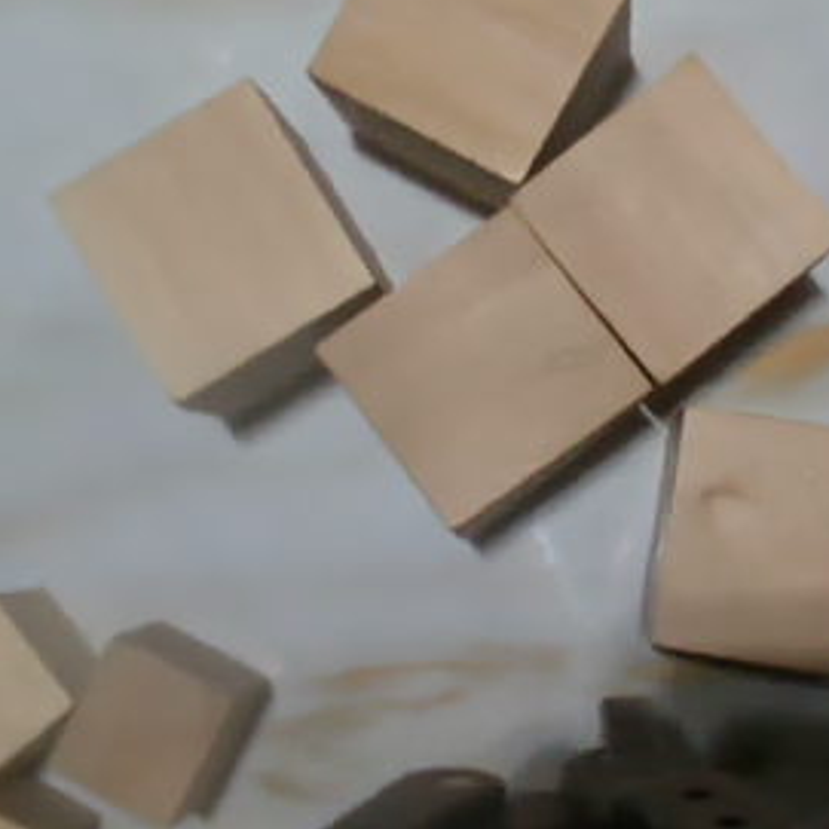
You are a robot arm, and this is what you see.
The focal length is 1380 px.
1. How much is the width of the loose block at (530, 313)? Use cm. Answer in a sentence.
To fit around the loose block at (530, 313), the fingers should spread 4.8 cm.
